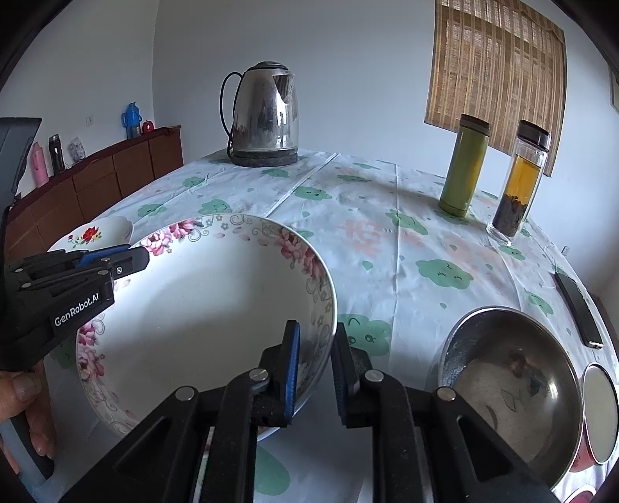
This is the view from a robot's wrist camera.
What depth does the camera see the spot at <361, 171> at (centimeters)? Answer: 50.8 centimeters
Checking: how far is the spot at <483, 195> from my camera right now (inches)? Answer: 20.8 inches
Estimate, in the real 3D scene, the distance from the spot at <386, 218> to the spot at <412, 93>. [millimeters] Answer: 1506 millimeters
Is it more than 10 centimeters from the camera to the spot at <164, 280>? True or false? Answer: true
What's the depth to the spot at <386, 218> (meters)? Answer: 0.321 meters
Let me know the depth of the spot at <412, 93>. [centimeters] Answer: 125.1 centimeters
